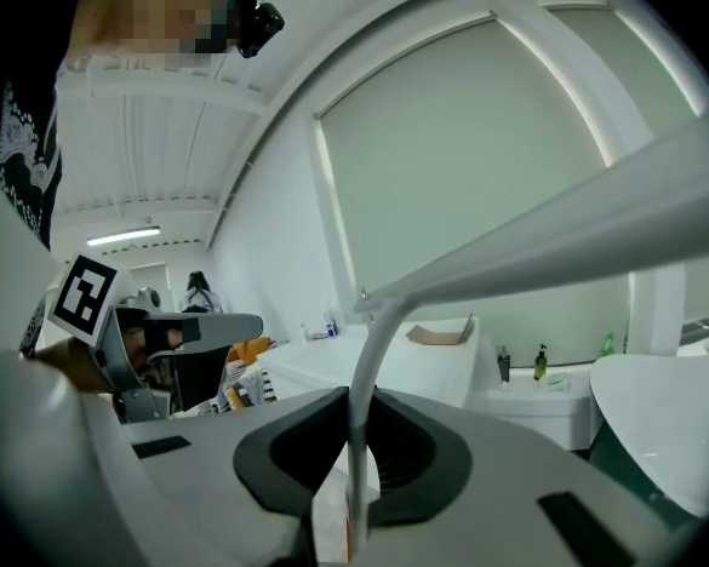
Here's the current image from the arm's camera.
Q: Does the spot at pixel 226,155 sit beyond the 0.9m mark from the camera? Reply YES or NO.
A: YES
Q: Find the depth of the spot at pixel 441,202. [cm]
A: 84.4cm
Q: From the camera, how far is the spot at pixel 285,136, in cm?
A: 132.5cm
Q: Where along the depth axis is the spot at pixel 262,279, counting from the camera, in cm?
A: 179.8cm
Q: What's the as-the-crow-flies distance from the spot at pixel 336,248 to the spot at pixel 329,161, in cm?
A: 70.7cm
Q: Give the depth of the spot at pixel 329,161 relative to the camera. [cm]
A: 126.3cm
